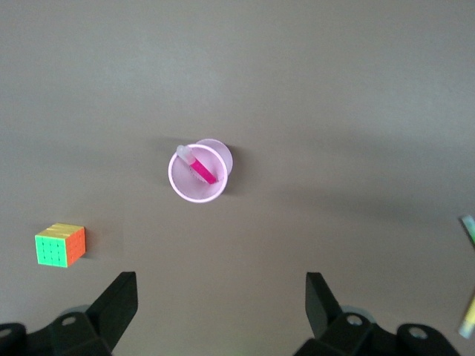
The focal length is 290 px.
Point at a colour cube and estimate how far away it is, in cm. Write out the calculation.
Location: (61, 245)
Endpoints: (60, 223), (60, 267)
Size in pixels = 267 - 223 = 44 px
Physical size ≈ 8.7 cm
Depth = focal length * physical size / size in pixels = 290 * 8.7 / 44 = 57.3 cm
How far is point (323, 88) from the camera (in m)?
0.475
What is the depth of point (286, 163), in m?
0.513
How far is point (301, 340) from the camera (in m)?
0.606
